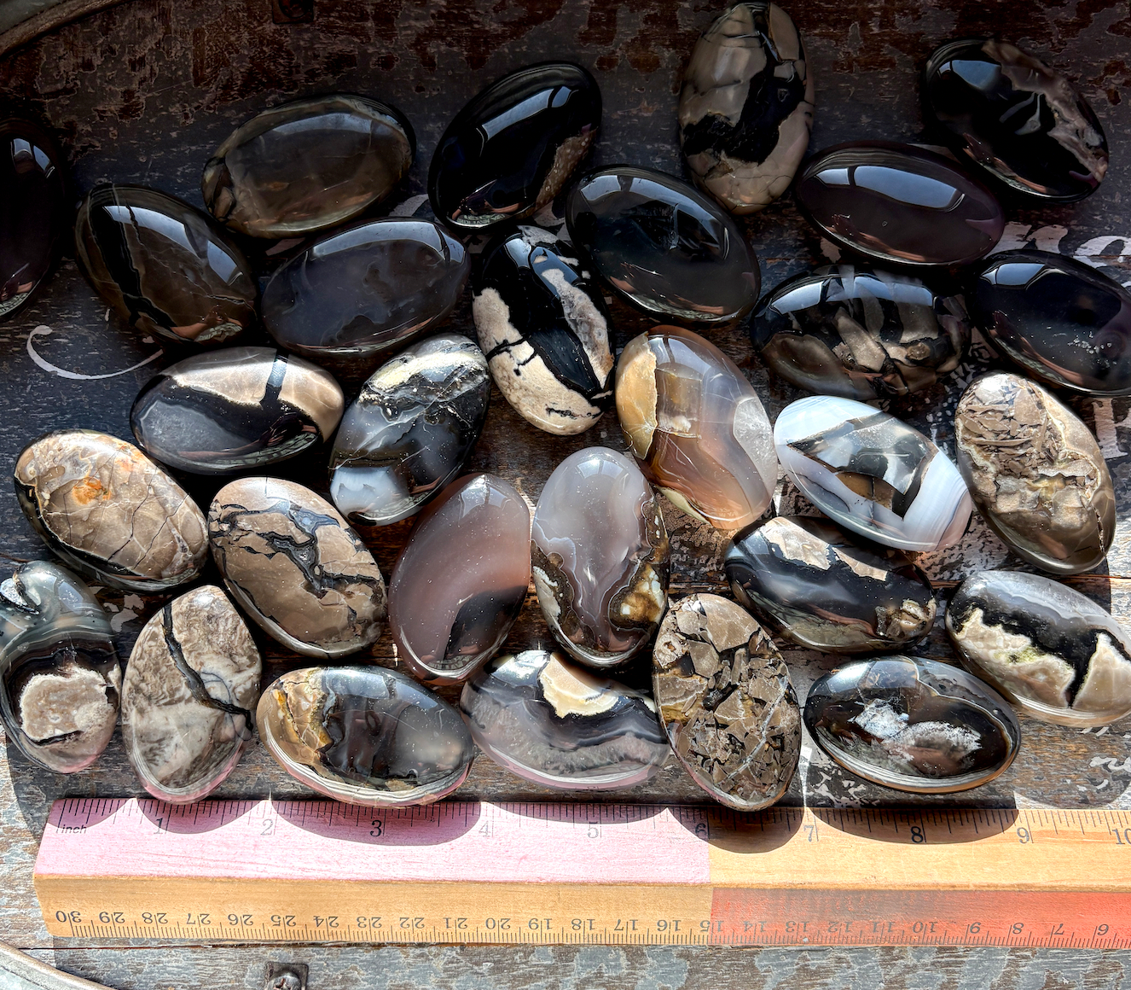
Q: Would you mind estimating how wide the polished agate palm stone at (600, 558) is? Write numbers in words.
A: Three centimetres
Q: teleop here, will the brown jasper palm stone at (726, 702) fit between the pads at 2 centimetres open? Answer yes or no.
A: No
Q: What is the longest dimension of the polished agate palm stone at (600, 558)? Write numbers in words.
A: Five centimetres
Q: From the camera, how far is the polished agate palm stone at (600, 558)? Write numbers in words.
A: Twenty centimetres
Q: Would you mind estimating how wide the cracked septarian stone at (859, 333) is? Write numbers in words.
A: Three centimetres
